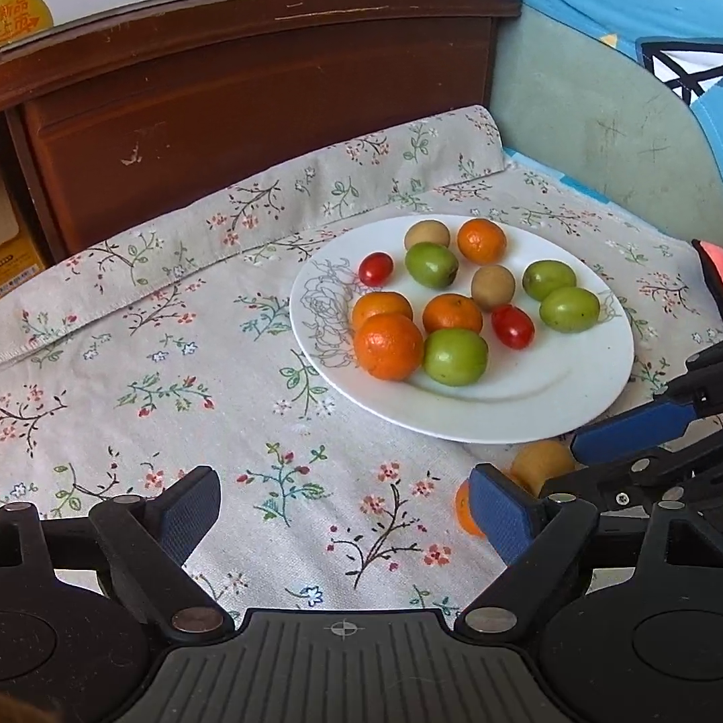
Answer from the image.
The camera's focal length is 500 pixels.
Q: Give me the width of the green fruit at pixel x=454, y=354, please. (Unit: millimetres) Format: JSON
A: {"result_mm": 31}
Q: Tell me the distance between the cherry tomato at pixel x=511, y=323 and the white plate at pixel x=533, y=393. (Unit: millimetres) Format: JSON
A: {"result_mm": 41}
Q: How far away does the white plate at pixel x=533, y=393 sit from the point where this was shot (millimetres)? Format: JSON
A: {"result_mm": 243}
